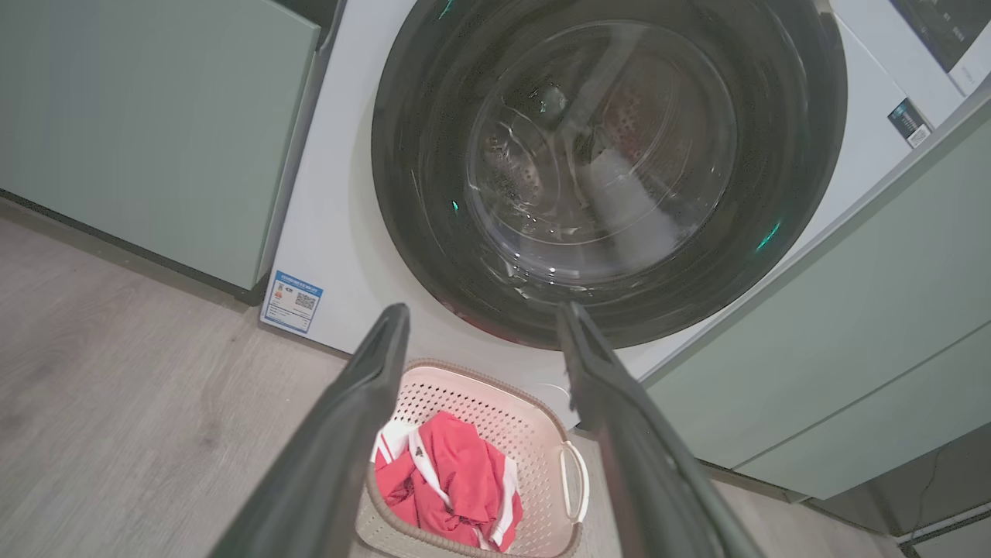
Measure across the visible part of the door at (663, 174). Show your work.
True size ≈ 49.2 cm
Endpoints: (373, 174), (831, 174)
Size in the image = 831 - 373 = 458 px
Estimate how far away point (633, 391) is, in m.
0.086
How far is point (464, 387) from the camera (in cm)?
60.9
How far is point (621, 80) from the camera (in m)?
0.407
